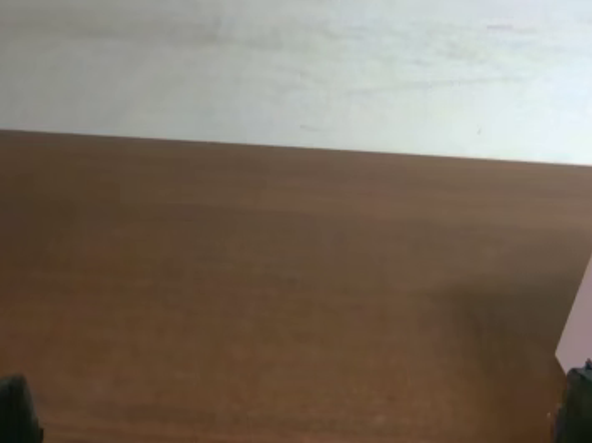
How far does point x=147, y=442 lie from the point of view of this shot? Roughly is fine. Depth: 29 centimeters.
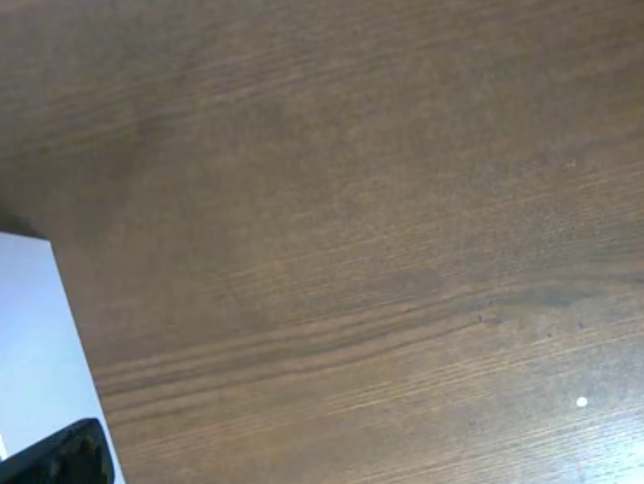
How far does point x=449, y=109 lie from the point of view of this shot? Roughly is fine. Depth: 34 centimeters.
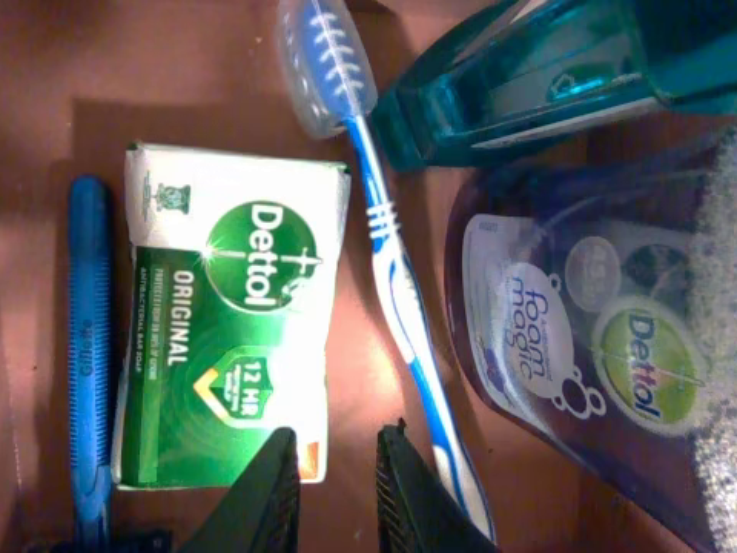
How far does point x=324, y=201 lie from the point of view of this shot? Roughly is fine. Depth: 13 centimeters.
